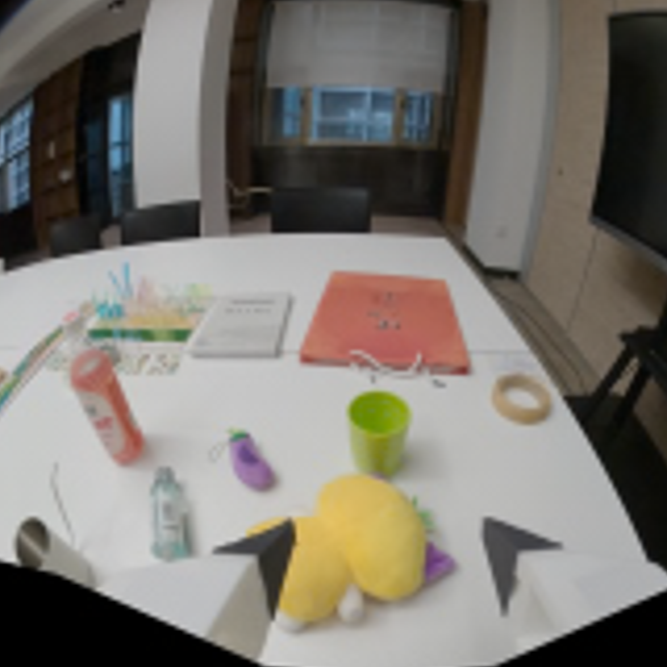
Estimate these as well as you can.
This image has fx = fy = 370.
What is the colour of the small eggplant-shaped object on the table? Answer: Purple with a green top
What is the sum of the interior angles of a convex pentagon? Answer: The interior angles of a convex pentagon sum to 540 degrees.
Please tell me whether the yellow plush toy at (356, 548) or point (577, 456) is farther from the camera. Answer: Point (577, 456)
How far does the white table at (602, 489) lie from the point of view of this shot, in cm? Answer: About 36.5cm
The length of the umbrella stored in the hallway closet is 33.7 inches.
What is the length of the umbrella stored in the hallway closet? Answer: 33.7 inches
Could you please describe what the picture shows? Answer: The picture shows a white table in a meeting room, with a plush toy, a cup, bottles, a bag and other small items on it, viewed from above a gripper.
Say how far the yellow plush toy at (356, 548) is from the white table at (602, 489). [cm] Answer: About 36.3cm
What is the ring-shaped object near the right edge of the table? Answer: It appears to be a roll of beige tape.
